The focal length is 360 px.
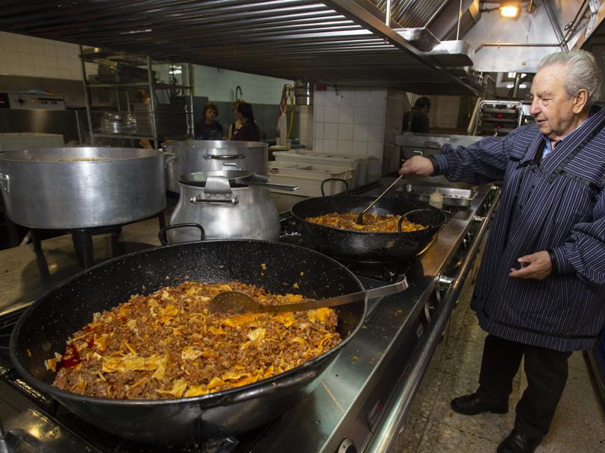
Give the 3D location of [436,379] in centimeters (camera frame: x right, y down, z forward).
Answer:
(83, 94, 216)

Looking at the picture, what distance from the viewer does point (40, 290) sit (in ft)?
3.49

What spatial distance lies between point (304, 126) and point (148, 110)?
5.58 ft

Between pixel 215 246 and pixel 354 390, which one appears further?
pixel 215 246

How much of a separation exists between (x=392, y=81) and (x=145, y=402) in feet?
8.99

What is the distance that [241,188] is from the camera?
1.04 meters

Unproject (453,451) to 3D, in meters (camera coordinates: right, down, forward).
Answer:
(0.73, 1.09, 1.69)

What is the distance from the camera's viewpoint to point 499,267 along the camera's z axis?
1454 mm

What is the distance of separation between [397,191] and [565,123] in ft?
4.24

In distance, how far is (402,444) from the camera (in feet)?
4.43

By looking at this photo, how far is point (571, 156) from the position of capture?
3.94 ft

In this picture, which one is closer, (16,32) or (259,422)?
(259,422)

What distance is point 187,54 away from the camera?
1.60 metres

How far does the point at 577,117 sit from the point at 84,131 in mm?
6354

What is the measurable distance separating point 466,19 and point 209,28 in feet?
12.4

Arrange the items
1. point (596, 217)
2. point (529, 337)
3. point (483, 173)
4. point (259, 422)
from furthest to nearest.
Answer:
point (483, 173)
point (529, 337)
point (596, 217)
point (259, 422)

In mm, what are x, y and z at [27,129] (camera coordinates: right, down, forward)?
(-3699, -1319, 5129)

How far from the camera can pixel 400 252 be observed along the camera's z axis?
114 cm

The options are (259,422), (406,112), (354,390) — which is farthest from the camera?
(406,112)

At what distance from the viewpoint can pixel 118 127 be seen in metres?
4.33

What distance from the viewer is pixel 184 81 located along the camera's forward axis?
22.8 feet

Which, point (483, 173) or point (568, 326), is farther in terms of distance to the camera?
point (483, 173)

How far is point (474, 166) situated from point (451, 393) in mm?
1333
